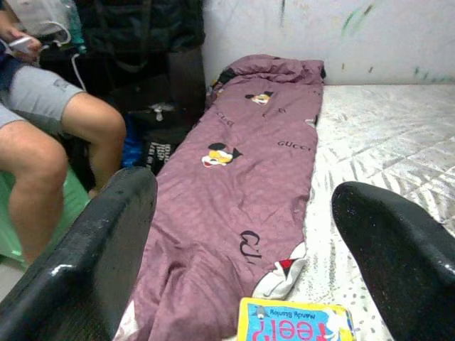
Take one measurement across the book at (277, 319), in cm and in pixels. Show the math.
Physical size ≈ 16.8 cm
Edge pixels: (238, 319), (351, 319)
Size in the image = 351 − 238 = 113 px
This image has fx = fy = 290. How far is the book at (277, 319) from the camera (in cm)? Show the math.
Distance = focal length × physical size ÷ size in the image = 290 × 16.8 ÷ 113 = 43.1 cm
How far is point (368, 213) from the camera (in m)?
0.08
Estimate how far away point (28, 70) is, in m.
0.89
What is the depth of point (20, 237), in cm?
80.6
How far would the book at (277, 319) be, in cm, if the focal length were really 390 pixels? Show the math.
Distance = focal length × physical size ÷ size in the image = 390 × 16.8 ÷ 113 = 58.0 cm
